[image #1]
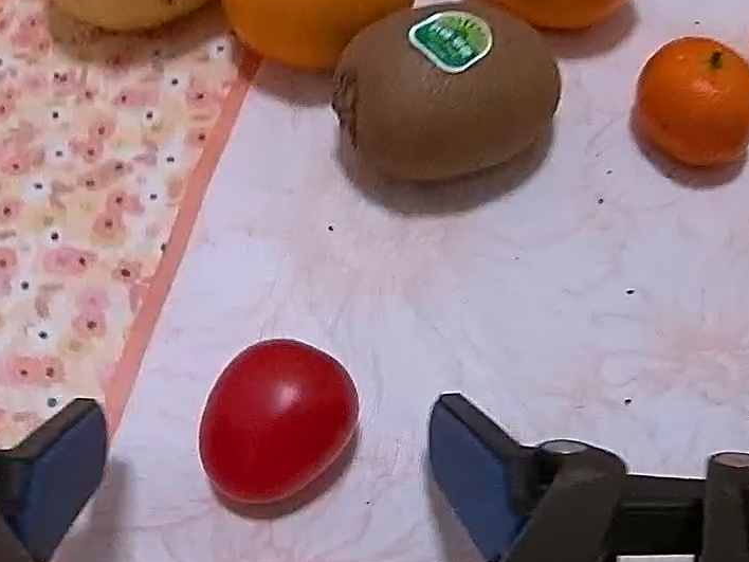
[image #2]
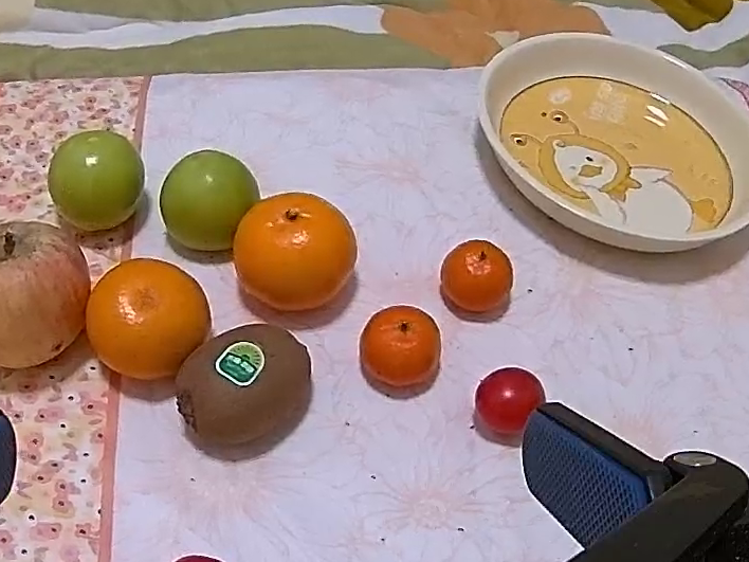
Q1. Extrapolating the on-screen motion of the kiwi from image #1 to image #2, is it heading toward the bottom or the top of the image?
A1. the bottom

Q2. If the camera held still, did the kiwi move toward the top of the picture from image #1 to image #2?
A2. no

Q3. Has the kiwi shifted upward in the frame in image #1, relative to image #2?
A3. yes

